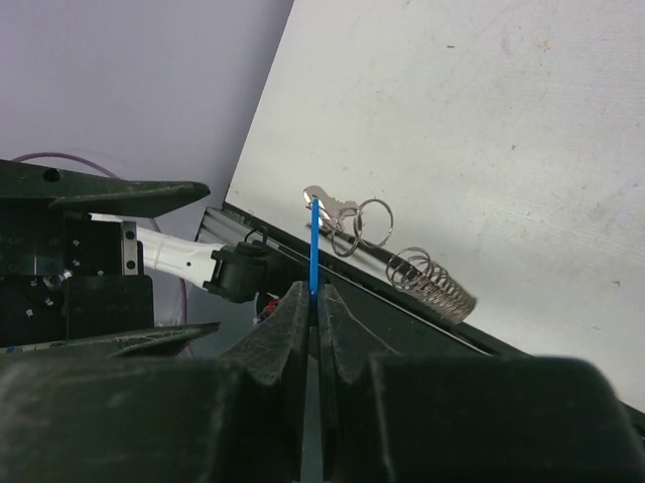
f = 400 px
<question>Which object has the greater depth, the spot at pixel column 593, row 301 or the spot at pixel column 417, row 225?</question>
<answer>the spot at pixel column 417, row 225</answer>
<question>Which object has the greater depth, the spot at pixel column 593, row 203 or the spot at pixel column 483, row 146?</question>
<answer>the spot at pixel column 483, row 146</answer>
<question>What depth does the camera see the spot at pixel column 122, row 22 at, in metres?</question>
<answer>~0.651 m</answer>
